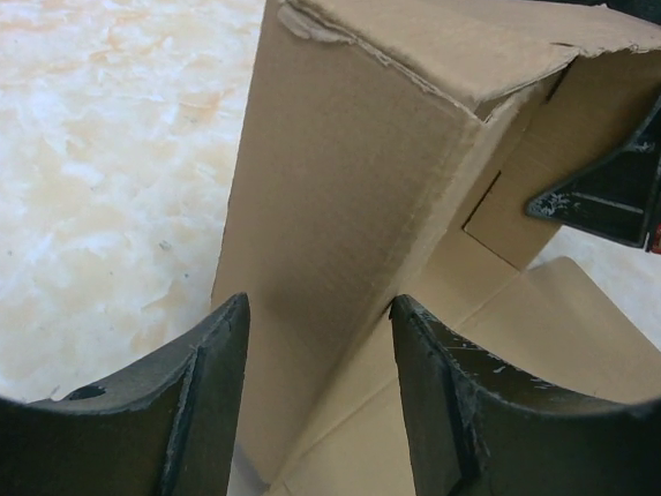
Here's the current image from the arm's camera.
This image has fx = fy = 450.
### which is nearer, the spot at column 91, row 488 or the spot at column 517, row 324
spot at column 91, row 488

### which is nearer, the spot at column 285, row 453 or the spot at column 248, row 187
spot at column 248, row 187

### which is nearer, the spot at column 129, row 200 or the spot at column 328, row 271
spot at column 328, row 271

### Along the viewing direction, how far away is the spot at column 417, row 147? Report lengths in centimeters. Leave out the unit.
10

